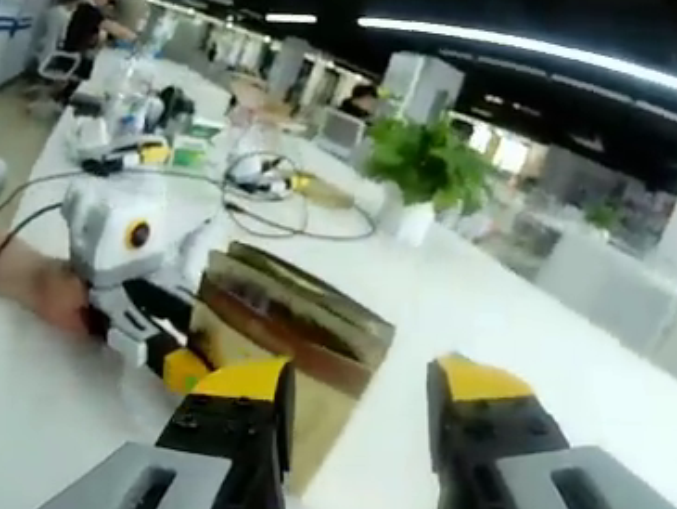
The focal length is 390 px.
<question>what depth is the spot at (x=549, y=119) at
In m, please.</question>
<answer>4.625 metres</answer>
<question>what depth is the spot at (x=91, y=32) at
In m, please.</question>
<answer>2.901 metres</answer>
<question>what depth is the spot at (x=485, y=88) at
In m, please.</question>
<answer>4.952 metres</answer>
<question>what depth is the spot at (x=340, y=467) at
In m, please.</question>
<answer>0.316 metres</answer>
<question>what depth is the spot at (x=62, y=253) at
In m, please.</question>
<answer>0.402 metres</answer>
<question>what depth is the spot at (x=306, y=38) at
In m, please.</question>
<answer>5.150 metres</answer>
